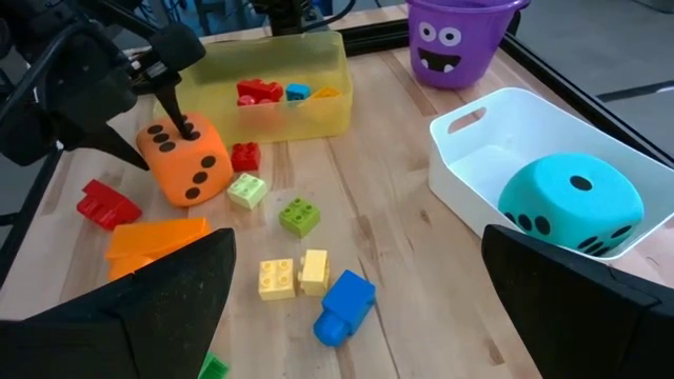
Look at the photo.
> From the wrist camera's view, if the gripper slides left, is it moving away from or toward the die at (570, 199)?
away from
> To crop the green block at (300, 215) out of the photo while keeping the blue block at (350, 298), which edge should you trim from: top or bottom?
top
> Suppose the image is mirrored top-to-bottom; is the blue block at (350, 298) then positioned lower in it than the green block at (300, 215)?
no
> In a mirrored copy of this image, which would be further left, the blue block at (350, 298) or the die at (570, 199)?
the die
